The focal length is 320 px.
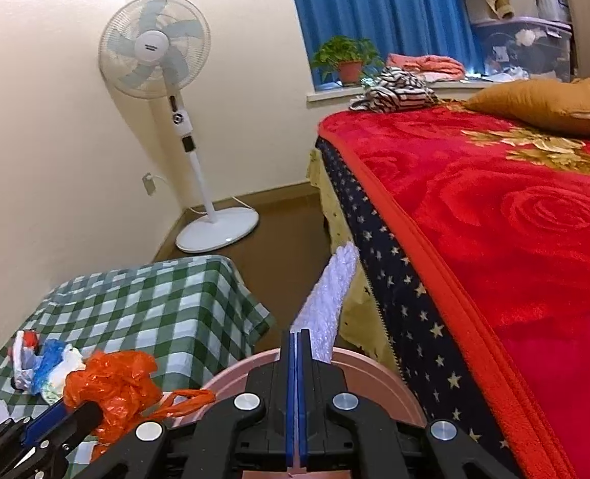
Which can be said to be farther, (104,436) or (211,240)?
(211,240)

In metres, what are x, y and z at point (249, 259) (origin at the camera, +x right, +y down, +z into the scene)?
(-0.172, 0.075, 1.182)

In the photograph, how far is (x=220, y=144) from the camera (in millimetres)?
1430

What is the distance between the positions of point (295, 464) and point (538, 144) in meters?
0.567

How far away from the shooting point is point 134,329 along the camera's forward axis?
0.399 metres

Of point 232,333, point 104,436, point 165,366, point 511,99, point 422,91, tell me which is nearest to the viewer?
point 104,436

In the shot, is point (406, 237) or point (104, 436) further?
point (406, 237)

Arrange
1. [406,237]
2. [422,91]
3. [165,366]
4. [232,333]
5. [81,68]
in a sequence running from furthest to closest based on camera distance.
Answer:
[81,68] → [422,91] → [232,333] → [165,366] → [406,237]

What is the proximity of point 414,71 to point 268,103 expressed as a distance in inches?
29.79

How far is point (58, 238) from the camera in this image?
66.4cm

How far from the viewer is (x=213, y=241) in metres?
1.274

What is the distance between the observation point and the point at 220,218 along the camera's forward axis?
4.637 feet

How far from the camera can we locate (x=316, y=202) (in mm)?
1505

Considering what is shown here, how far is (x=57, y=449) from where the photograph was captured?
0.103 metres

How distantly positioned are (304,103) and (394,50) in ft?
3.057

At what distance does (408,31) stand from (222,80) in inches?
52.02

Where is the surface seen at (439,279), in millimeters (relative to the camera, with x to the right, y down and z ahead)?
(102, 27, 205)

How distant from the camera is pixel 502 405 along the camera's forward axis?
113mm

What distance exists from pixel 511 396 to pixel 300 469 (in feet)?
0.391

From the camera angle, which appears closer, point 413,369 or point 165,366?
point 413,369

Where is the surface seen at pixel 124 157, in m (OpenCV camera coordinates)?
(-0.662, -0.332, 1.074)

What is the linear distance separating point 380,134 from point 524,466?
562mm

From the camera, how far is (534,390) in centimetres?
10.7
